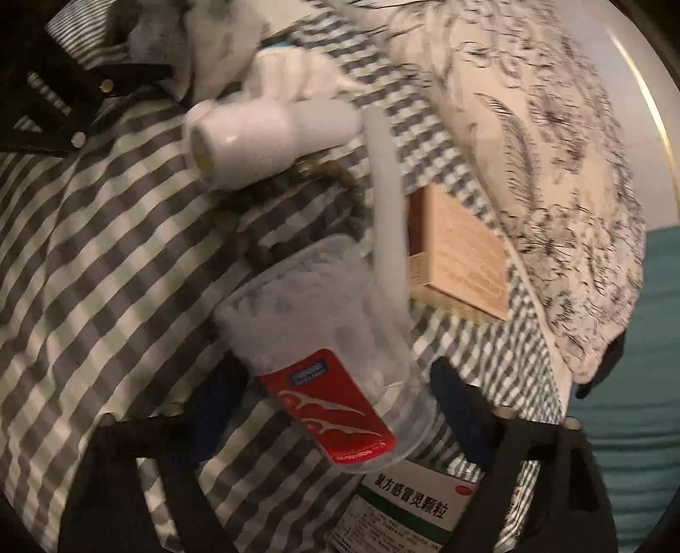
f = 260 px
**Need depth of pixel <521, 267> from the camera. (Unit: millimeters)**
Approximately 255 millimeters

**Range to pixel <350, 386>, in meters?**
Approximately 0.077 meters

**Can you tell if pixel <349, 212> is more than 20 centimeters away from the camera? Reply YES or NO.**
NO

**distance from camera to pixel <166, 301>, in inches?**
Approximately 3.7 inches

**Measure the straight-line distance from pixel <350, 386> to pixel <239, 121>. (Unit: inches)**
Approximately 4.3 inches

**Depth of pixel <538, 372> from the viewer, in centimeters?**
Approximately 24.9 centimeters

